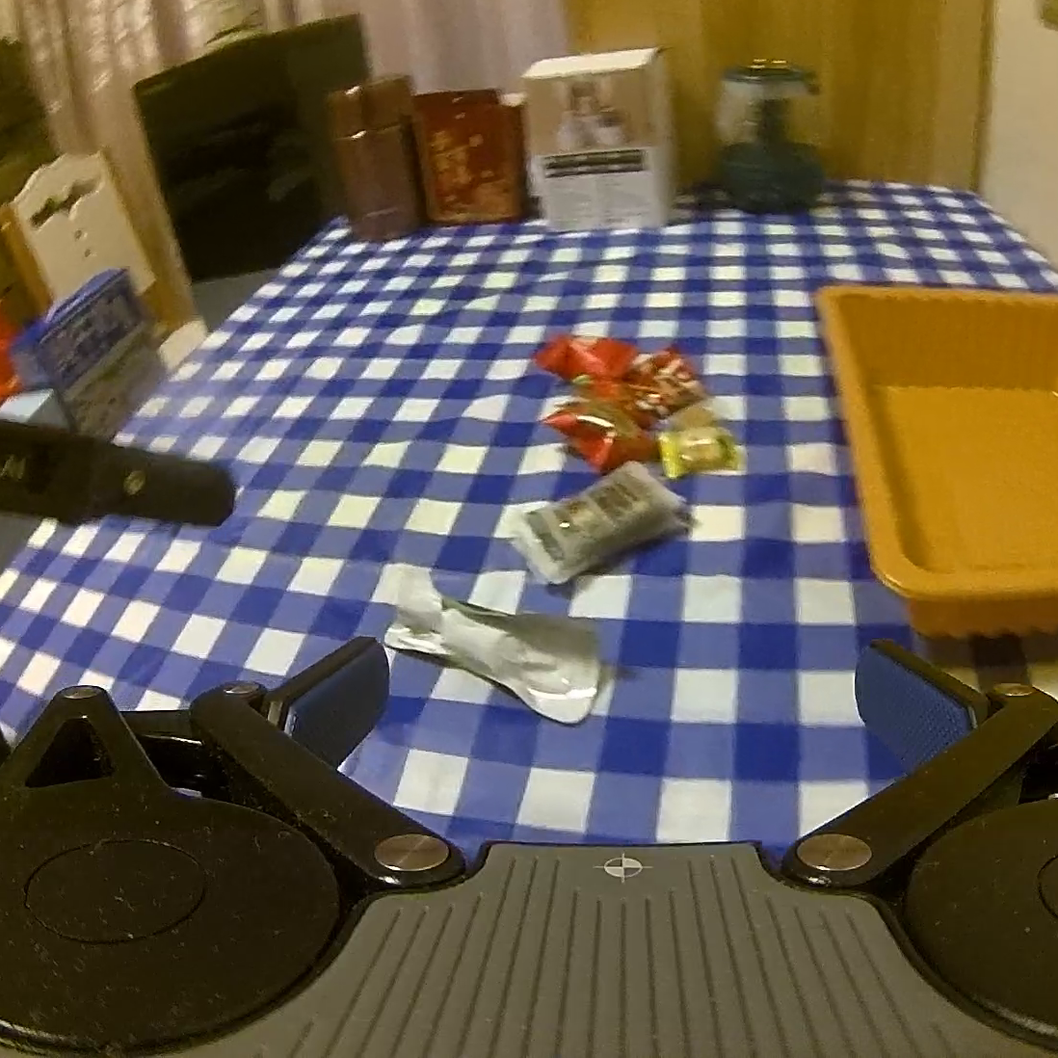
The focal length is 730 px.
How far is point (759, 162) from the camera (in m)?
0.730
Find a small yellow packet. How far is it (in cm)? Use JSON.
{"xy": [699, 451], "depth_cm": 42.9}
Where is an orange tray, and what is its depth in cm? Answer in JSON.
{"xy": [1043, 470], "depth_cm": 39.7}
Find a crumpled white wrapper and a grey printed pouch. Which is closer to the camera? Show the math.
Crumpled white wrapper: at (497, 648), depth: about 31.6 cm
Grey printed pouch: at (594, 523), depth: about 37.1 cm
Depths: 31.6 < 37.1
Closer: crumpled white wrapper
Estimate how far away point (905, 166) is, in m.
0.816
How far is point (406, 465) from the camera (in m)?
0.465
